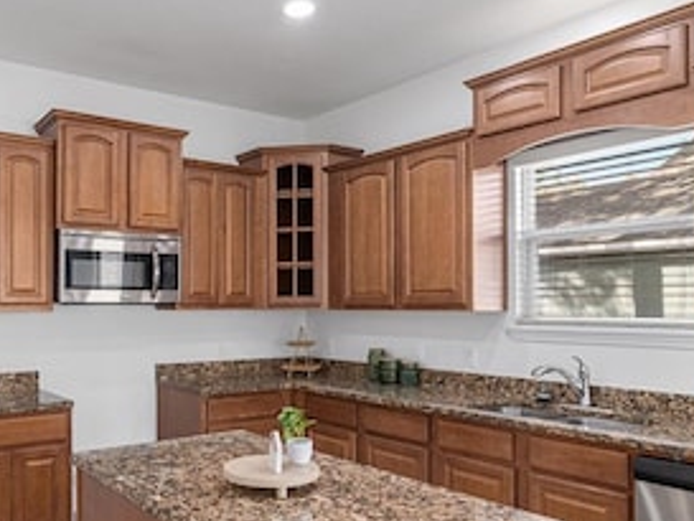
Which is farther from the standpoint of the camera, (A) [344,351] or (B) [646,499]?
(A) [344,351]

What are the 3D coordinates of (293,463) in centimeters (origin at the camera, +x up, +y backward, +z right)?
(-58, -188, -16)

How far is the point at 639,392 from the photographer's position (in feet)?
11.3

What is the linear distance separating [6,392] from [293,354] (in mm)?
2259

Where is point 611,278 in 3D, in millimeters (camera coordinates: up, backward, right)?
(-107, -3674, 1286)

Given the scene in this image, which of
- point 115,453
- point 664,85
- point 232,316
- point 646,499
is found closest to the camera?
point 115,453

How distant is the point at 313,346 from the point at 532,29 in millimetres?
2675

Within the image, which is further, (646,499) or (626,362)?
(626,362)

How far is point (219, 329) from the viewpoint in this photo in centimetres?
494

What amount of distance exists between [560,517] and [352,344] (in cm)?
229

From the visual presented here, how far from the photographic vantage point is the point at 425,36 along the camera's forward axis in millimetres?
4020

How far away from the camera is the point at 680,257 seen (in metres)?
3.41

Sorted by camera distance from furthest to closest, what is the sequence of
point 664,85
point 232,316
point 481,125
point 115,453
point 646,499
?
point 232,316 → point 481,125 → point 664,85 → point 646,499 → point 115,453

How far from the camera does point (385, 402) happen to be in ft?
12.5

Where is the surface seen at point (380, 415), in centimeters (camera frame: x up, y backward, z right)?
(-90, -390, 16)

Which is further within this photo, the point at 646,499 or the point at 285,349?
the point at 285,349

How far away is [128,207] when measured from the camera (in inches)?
158

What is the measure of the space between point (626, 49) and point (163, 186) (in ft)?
8.43

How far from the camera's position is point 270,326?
526 cm

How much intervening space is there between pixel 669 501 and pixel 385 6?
2.56 meters

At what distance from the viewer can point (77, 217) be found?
3794mm

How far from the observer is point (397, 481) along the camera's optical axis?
197 centimetres

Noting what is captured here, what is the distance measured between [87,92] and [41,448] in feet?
7.61
